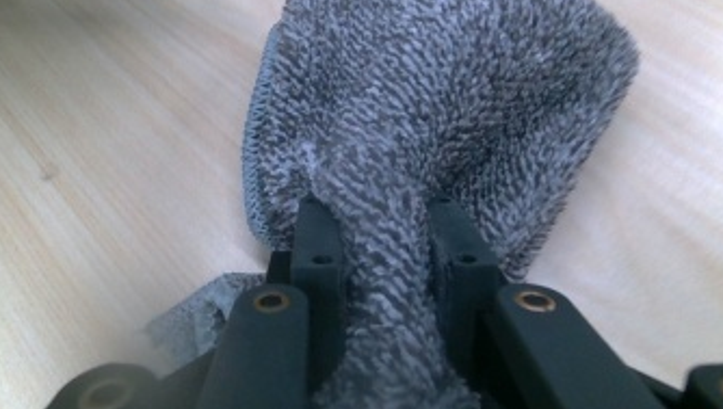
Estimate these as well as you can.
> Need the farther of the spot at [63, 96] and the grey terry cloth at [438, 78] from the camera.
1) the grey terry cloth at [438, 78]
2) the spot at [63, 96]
2) the spot at [63, 96]
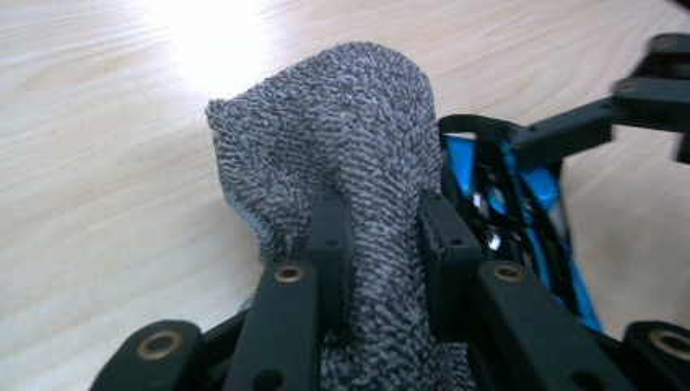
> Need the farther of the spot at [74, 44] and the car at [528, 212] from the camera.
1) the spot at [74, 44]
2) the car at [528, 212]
1) the spot at [74, 44]
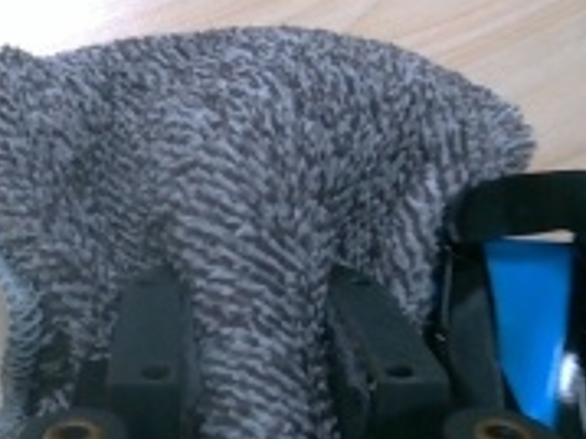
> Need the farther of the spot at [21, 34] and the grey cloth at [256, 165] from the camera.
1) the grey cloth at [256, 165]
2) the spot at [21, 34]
2) the spot at [21, 34]
